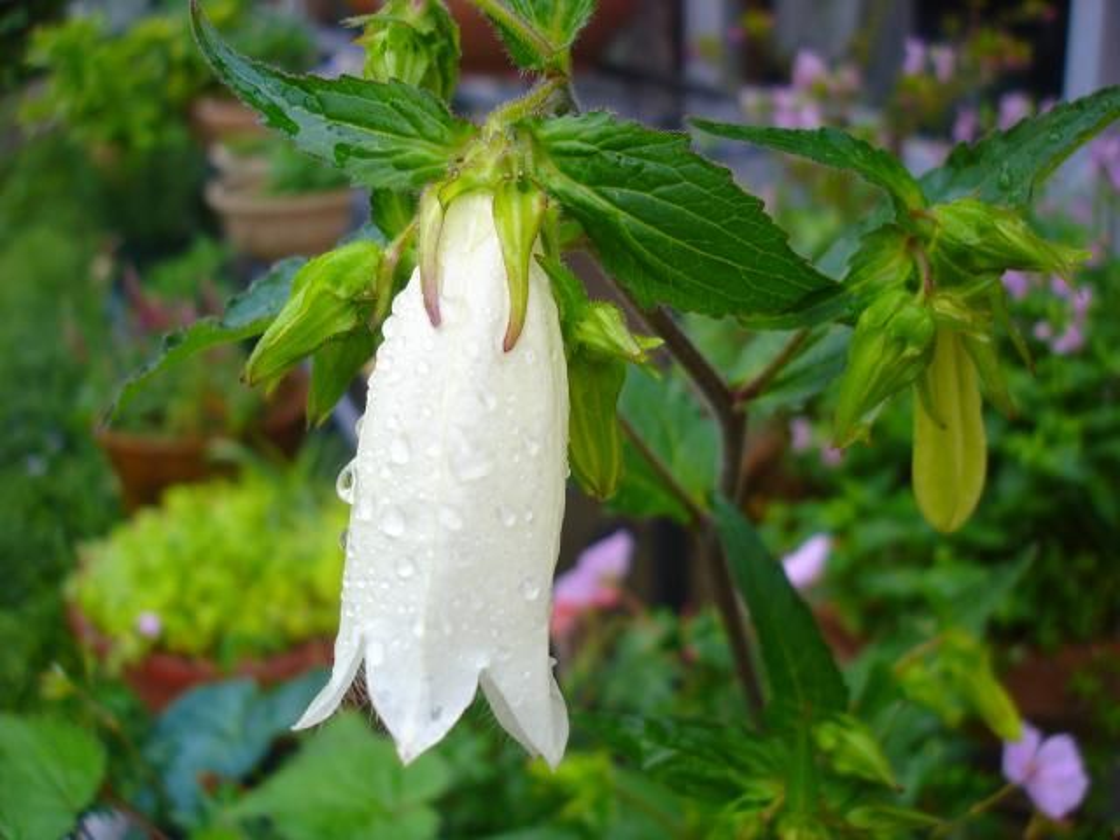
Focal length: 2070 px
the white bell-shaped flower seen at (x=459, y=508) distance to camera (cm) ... 19.8
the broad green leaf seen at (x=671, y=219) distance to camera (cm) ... 21.8
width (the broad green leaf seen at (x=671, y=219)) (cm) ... 1.6
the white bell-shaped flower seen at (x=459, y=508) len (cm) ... 5.3
